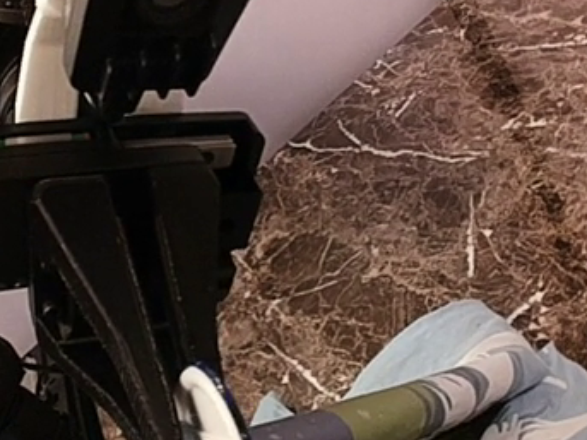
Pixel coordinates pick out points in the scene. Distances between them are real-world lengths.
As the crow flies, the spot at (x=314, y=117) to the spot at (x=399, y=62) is 0.13 m.
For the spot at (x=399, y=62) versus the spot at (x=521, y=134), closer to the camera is the spot at (x=521, y=134).
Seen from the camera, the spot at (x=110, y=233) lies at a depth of 0.14 m.
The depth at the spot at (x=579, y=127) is 0.44 m.
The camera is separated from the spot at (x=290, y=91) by 0.77 m.
